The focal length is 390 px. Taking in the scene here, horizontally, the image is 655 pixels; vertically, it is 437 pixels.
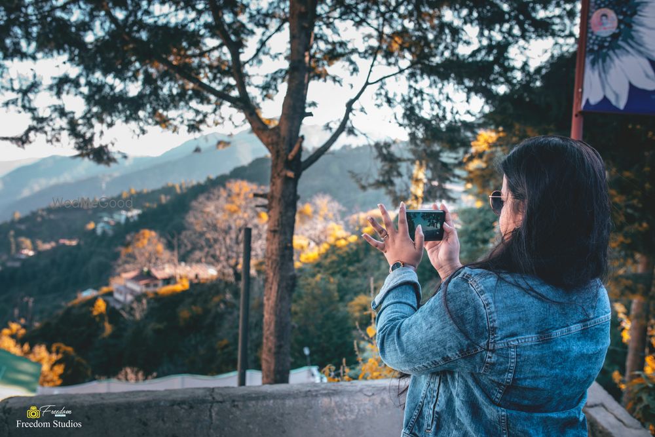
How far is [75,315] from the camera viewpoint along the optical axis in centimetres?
2480

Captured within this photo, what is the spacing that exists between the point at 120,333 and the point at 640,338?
23.3 meters

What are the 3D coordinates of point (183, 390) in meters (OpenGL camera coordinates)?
(-0.83, -0.98, -2.21)

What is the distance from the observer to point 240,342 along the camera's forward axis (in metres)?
3.32

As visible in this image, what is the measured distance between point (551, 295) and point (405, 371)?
38cm

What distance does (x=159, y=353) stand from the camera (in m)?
18.8

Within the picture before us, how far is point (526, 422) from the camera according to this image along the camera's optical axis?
0.86 metres

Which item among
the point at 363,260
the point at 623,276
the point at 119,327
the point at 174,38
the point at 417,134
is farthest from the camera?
the point at 119,327

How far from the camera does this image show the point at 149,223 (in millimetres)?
41500

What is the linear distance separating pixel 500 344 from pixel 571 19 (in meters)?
5.36

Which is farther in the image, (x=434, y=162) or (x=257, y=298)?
(x=257, y=298)

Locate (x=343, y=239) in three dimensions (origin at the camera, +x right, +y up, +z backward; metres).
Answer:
(0.76, -0.99, -18.38)

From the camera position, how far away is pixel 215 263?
76.7ft

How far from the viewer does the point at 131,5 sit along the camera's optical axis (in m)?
4.21

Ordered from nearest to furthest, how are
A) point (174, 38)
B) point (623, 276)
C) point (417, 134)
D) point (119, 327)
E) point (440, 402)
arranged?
1. point (440, 402)
2. point (174, 38)
3. point (417, 134)
4. point (623, 276)
5. point (119, 327)

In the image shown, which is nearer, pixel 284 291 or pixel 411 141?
pixel 284 291

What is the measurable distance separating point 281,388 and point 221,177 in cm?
3814

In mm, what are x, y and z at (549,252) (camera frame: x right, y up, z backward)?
(482, -74, -842)

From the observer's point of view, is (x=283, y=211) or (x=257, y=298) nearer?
(x=283, y=211)

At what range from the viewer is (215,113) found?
5438mm

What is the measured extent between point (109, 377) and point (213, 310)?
5.70m

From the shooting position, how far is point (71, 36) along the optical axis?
409 cm

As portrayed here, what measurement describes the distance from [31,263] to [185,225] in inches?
990
